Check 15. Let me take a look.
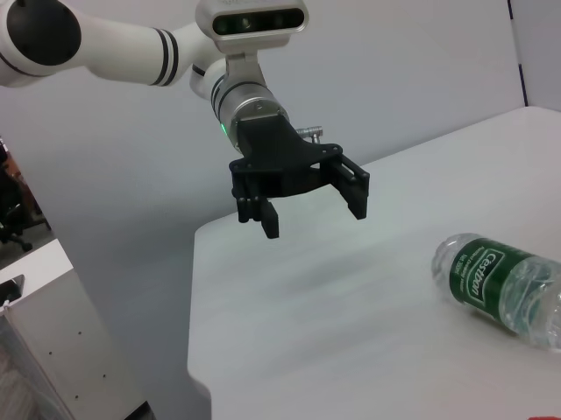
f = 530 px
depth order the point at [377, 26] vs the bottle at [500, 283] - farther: point at [377, 26]
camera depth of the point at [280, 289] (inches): 23.7
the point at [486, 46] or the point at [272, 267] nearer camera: point at [272, 267]
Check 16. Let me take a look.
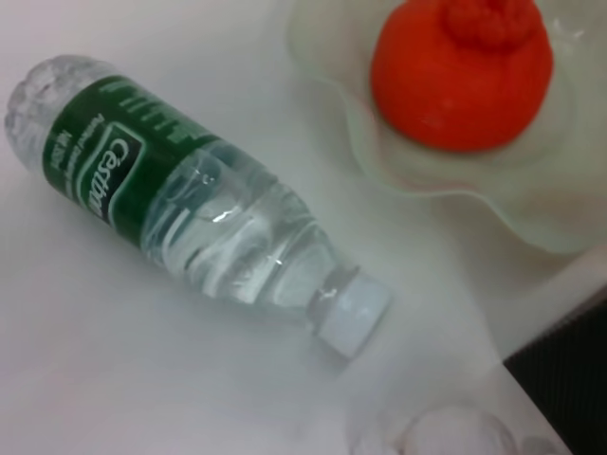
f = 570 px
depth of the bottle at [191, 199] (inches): 8.7
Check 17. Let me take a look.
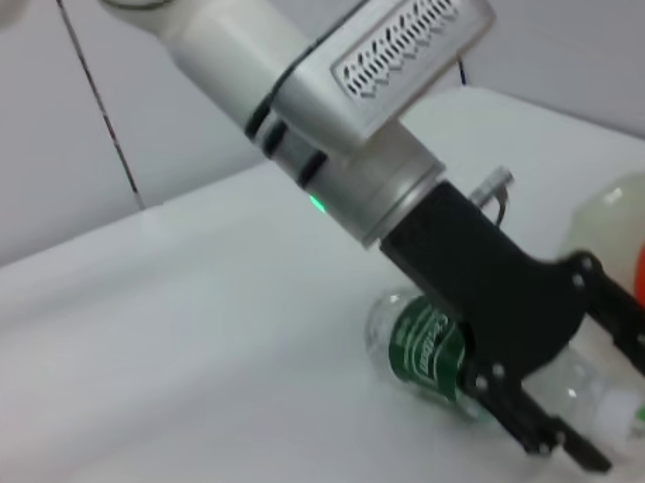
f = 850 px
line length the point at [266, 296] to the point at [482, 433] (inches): 10.0
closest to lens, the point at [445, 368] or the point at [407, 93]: point at [407, 93]
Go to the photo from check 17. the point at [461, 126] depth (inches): 35.9
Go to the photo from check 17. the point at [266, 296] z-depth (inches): 27.3
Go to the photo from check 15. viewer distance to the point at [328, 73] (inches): 33.9
